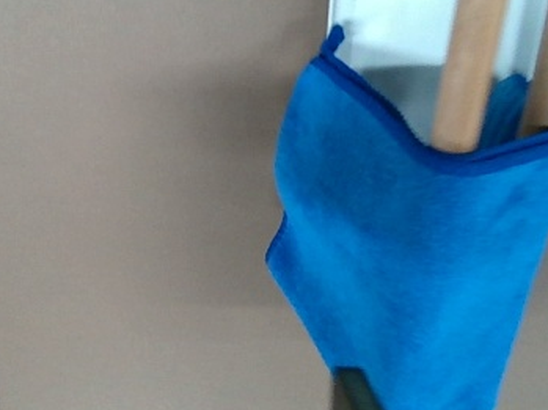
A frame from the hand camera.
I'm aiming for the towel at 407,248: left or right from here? Right
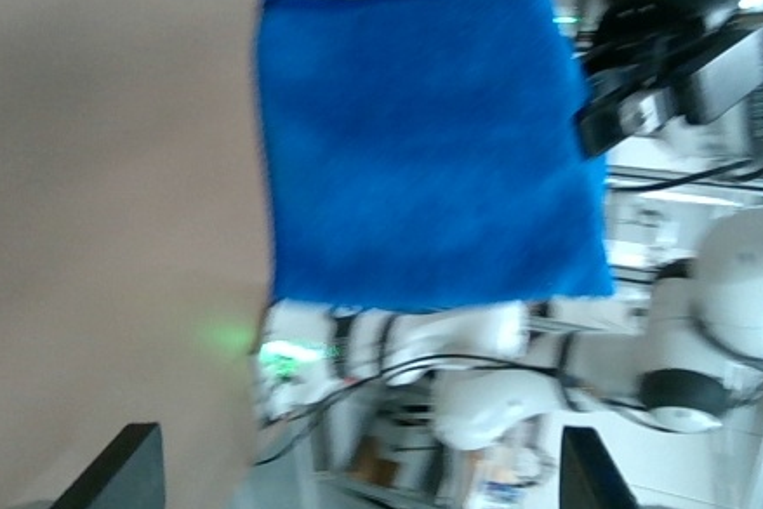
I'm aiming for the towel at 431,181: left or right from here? Right
